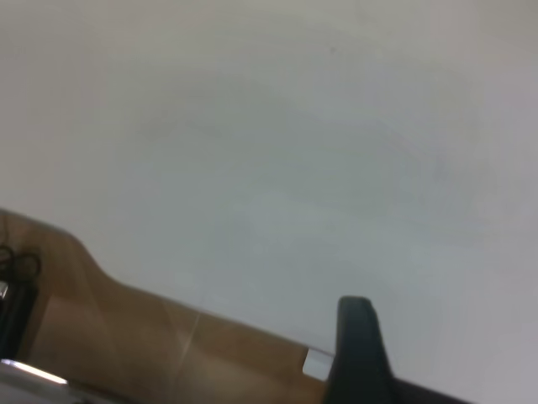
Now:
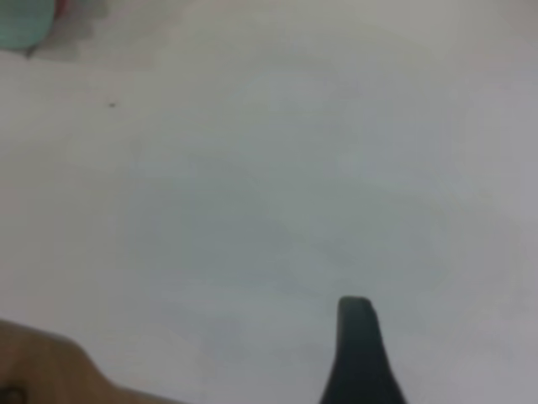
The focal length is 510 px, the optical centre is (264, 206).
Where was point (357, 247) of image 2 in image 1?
[372, 156]
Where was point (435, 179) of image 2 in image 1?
[468, 84]
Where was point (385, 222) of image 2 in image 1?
[405, 130]
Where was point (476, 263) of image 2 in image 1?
[497, 181]
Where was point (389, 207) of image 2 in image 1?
[412, 113]
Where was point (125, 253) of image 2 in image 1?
[123, 146]
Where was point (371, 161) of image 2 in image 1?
[398, 58]
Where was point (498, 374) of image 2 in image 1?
[502, 297]
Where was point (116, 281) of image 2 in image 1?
[113, 175]
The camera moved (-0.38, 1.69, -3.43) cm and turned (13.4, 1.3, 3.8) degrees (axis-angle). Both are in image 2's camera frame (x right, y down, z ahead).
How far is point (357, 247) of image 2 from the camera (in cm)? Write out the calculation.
Match in image 1: (372, 156)
Lens distortion: small
Without the rotation = (372, 156) rotated by (-13.4, -1.3, -3.8) degrees = (361, 269)
Shift in y = 269 - 247 = 22 px
Pixels from centre = 269 - 206 = 63 px
Depth = (focal length · move down - pixels from centre · move ahead) / shift = (510 · 1.69 - 63 · (-3.43)) / 22 = (861.9 - (-216.09)) / 22 = 1077.99 / 22 = 49.0 cm
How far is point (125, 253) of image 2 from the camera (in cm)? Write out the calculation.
Match in image 1: (123, 146)
Lens distortion: small
Without the rotation = (123, 146) rotated by (-13.4, -1.3, -3.8) degrees = (110, 276)
Shift in y = 276 - 253 = 23 px
Pixels from centre = 276 - 206 = 70 px
Depth = (focal length · move down - pixels from centre · move ahead) / shift = (510 · 1.69 - 70 · (-3.43)) / 23 = (861.9 - (-240.1)) / 23 = 1102 / 23 = 47.9 cm
